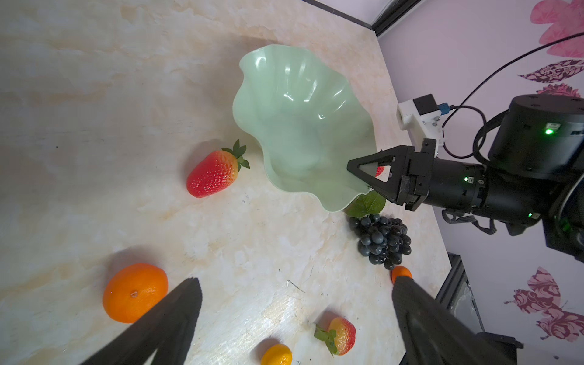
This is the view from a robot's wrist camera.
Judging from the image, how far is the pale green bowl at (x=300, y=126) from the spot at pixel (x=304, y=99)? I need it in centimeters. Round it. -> 4
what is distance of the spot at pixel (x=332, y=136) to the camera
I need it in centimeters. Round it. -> 35
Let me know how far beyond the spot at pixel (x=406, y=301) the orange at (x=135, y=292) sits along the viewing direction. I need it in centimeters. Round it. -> 8
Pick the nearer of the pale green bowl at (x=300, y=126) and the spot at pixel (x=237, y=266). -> spot at pixel (x=237, y=266)
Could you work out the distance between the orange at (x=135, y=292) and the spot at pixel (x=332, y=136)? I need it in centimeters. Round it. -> 31
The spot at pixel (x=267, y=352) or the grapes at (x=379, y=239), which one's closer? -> spot at pixel (x=267, y=352)
